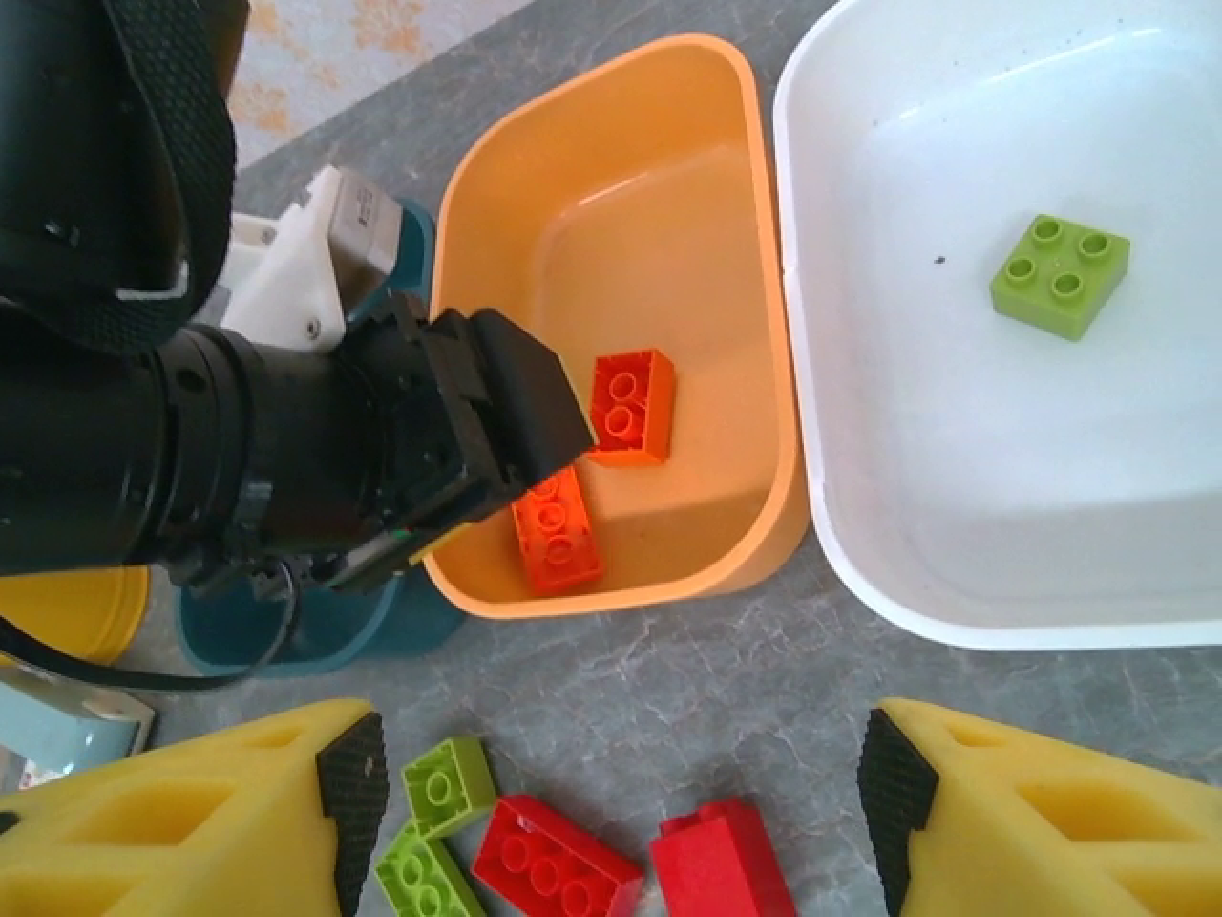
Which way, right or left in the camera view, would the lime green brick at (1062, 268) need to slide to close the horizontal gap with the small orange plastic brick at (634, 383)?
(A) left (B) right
(A)
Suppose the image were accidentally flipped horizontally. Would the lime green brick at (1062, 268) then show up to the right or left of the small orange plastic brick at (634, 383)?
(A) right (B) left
(B)
